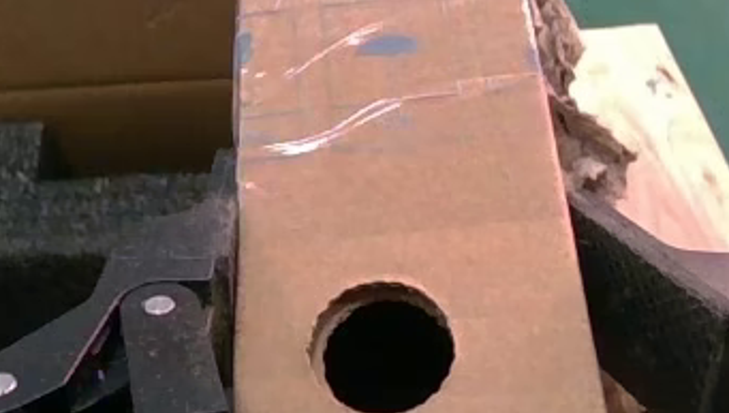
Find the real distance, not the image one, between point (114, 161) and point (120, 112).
The distance of point (114, 161) from point (120, 112) is about 3.3 cm.

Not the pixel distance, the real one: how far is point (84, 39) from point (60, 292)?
Measured point to point, point (84, 39) and point (60, 292) are 10.8 cm apart.

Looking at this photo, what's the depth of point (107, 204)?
The estimated depth of point (107, 204) from the camera is 38.3 cm.

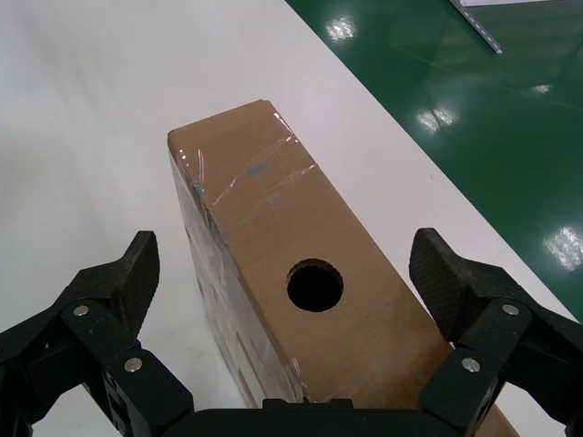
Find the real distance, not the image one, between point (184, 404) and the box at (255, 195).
The distance of point (184, 404) from the box at (255, 195) is about 9.4 cm.

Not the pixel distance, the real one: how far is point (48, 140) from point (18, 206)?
Measured point to point, point (48, 140) and point (18, 206) are 9.4 cm apart.

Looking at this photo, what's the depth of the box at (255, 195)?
The estimated depth of the box at (255, 195) from the camera is 15.3 cm.

